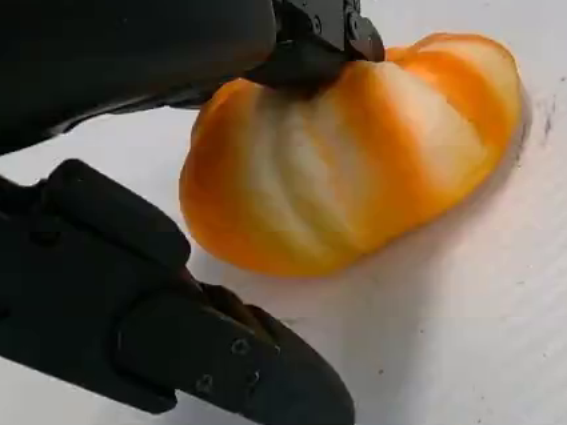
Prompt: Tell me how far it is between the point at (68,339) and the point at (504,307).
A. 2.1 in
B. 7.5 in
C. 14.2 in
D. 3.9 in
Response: D. 3.9 in

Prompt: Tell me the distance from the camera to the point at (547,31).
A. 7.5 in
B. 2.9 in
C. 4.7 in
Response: A. 7.5 in

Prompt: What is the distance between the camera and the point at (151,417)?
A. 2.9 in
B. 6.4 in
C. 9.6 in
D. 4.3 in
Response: B. 6.4 in

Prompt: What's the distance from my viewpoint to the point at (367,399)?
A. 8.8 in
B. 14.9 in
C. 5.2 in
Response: C. 5.2 in

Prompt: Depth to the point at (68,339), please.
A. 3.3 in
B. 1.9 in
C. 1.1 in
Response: A. 3.3 in

